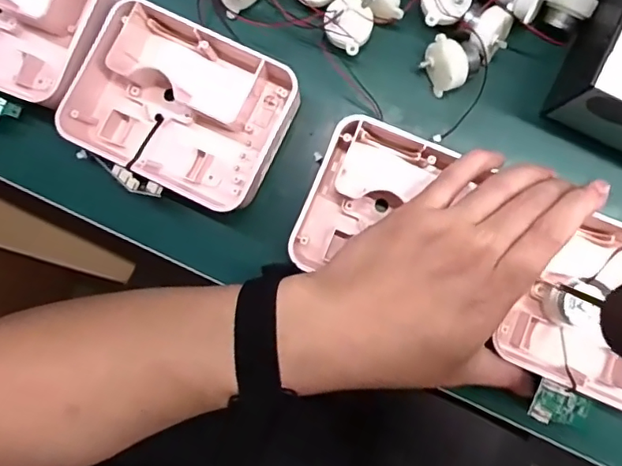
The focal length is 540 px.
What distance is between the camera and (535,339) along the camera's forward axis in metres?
0.348

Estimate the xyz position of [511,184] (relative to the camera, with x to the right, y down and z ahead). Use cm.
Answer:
(11.2, -2.8, 29.9)

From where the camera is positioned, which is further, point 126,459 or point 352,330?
point 126,459

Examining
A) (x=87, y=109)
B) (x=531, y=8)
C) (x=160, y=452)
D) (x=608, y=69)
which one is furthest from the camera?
(x=160, y=452)

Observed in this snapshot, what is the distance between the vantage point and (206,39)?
0.340 m

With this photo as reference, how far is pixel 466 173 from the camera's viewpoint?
30.0cm

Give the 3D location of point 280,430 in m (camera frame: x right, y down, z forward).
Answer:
(-0.021, 0.141, 0.428)

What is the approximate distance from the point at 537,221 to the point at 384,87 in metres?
0.140

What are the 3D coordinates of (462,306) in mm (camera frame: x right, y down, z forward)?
(76, 35, 277)

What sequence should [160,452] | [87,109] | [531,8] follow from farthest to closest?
[160,452] → [87,109] → [531,8]

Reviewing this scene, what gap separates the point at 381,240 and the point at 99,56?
0.690 ft

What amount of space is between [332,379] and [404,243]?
7.7 cm

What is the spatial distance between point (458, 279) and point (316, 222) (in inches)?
4.44

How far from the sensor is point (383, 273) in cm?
28.5

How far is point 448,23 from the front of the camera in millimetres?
338

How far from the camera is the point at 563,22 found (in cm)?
33.0

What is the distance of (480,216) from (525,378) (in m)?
0.103

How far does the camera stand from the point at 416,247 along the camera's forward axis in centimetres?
28.7

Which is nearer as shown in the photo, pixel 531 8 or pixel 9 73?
pixel 531 8

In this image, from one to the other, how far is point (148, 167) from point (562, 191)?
249 mm

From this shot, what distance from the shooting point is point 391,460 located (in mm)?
433

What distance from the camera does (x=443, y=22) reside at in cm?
33.6

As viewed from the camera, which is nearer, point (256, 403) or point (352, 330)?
point (352, 330)
